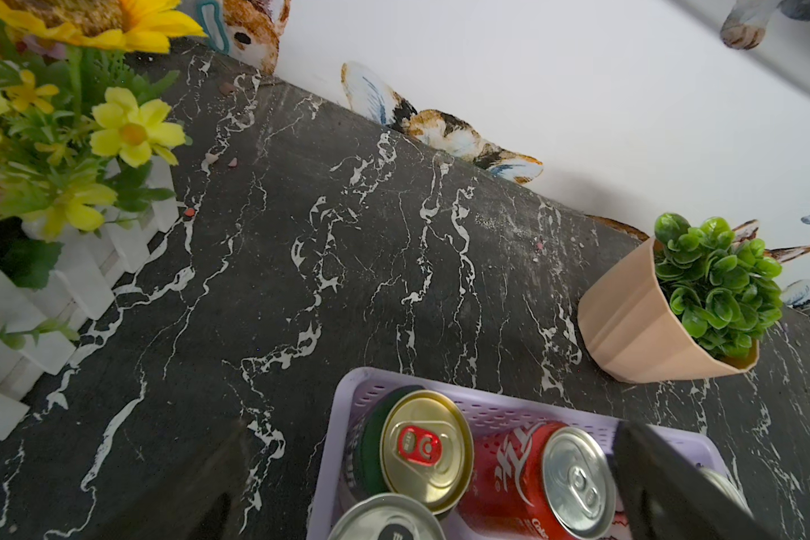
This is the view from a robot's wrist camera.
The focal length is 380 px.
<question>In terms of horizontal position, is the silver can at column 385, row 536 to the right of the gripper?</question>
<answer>No.</answer>
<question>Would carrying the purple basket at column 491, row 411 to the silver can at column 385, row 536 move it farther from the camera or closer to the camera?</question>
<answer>Closer.</answer>
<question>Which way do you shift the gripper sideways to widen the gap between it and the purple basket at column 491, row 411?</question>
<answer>Left.</answer>
